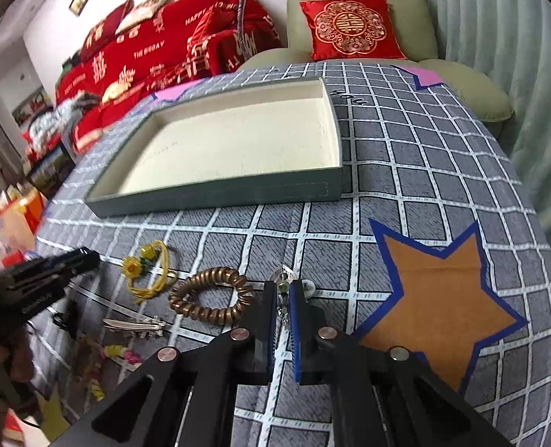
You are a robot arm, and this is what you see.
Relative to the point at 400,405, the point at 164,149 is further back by 25.2cm.
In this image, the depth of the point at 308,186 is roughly 17.5cm.
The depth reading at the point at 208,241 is 18.4cm.
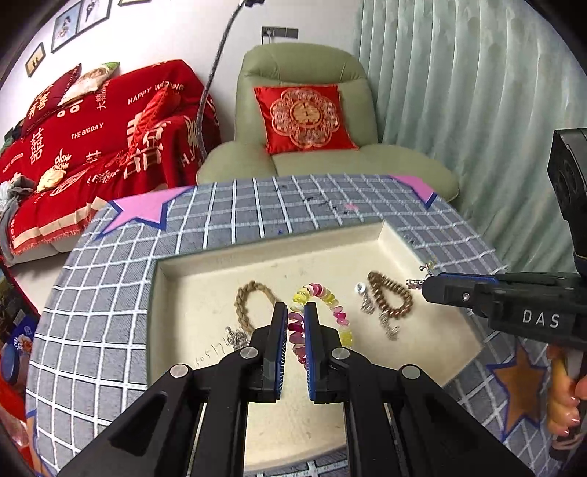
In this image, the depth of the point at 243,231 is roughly 30.5cm.
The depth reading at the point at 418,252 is 29.6cm.
